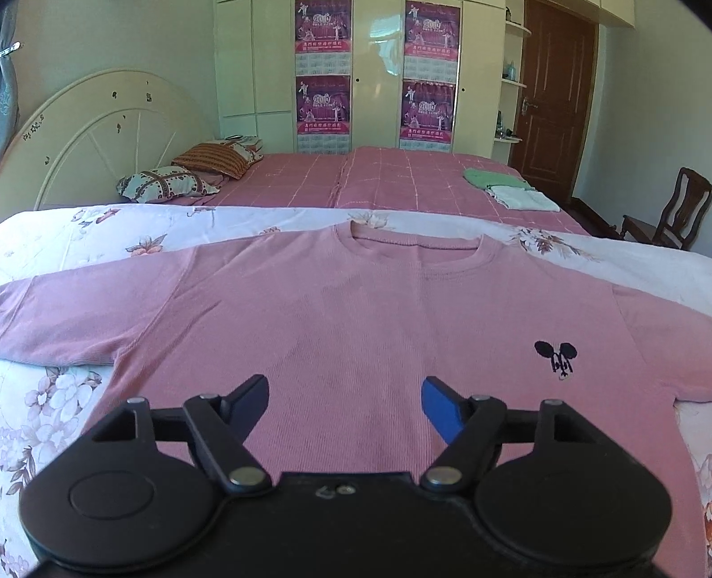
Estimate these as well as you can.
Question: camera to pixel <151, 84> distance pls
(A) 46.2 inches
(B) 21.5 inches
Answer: A

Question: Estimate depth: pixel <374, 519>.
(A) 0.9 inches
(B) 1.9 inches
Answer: B

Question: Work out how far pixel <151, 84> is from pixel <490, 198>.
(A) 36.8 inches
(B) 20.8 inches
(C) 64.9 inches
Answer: C

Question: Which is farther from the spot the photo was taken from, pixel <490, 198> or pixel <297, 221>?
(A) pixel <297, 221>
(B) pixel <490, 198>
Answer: B

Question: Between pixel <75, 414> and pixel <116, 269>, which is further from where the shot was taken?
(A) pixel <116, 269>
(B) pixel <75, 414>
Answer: A

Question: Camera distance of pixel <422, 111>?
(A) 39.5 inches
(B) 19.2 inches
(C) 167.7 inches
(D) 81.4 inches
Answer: D

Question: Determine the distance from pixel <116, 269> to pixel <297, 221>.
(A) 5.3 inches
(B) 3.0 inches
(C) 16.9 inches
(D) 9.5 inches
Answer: D

